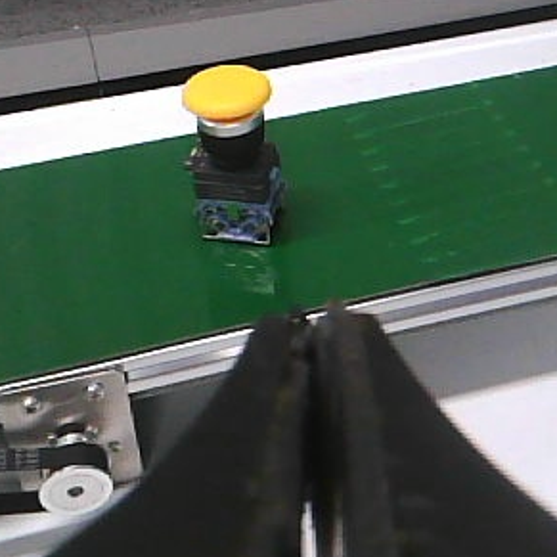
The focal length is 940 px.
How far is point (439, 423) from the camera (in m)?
0.09
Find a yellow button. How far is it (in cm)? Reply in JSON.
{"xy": [224, 92], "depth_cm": 39.4}
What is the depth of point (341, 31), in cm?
69.7
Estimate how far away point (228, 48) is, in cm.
68.2
